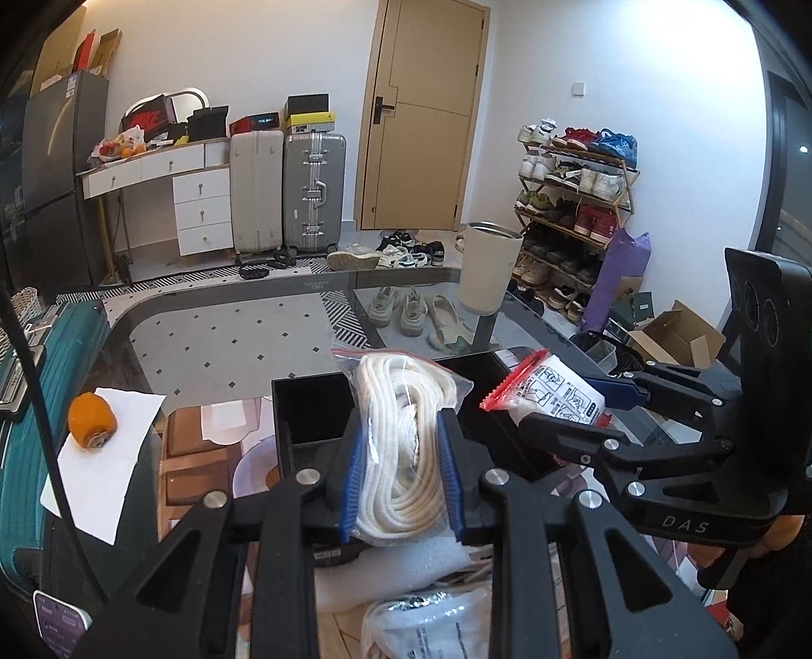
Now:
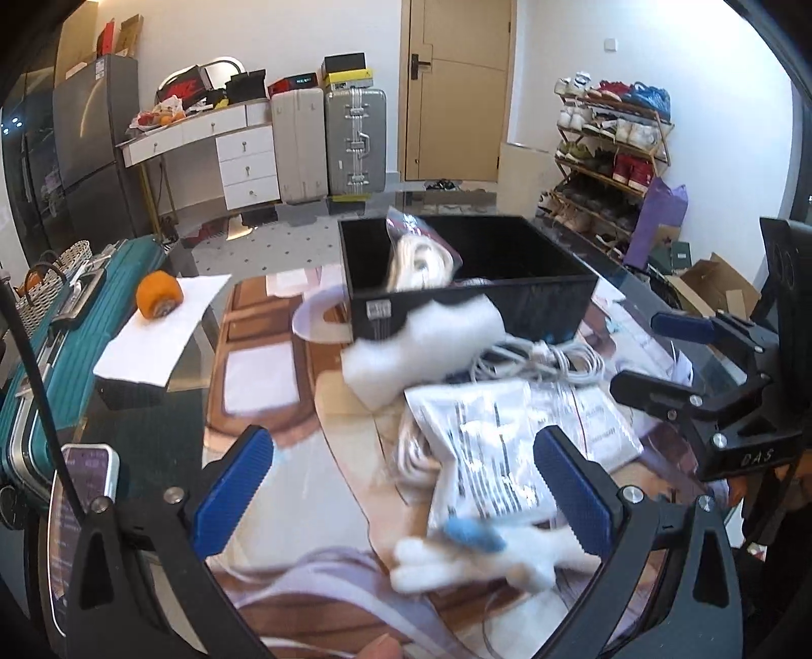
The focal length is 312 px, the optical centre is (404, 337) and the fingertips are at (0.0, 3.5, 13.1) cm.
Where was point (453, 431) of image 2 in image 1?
[415, 650]
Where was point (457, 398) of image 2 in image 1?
[418, 624]
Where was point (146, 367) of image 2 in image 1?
[90, 517]
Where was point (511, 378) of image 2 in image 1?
[476, 584]
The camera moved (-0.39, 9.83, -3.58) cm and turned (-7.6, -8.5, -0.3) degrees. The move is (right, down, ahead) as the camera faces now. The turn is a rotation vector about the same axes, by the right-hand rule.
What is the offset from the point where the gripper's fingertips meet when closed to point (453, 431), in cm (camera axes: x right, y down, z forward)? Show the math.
Match in image 1: (415, 650)
Lens distortion: too large to triangulate
Depth ~ 14.9 cm
Right of the camera ~ 2.5 cm
Down from the camera ~ 4.7 cm
Offset = (right, down, depth) - fingertips = (2.5, 4.7, 14.9) - (0.0, 3.5, 13.1) = (2.5, 1.2, 1.8) cm
If I closed now, would that point be between the fingertips? maybe
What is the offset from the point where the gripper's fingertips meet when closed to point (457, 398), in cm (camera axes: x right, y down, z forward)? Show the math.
Match in image 1: (418, 624)
Lens distortion: too large to triangulate
Depth ~ 16.1 cm
Right of the camera ~ 2.8 cm
Down from the camera ~ 3.3 cm
Offset = (right, down, depth) - fingertips = (2.8, 3.3, 16.1) - (0.0, 3.5, 13.1) = (2.8, -0.2, 3.0) cm
If I closed now, would that point be between the fingertips? no
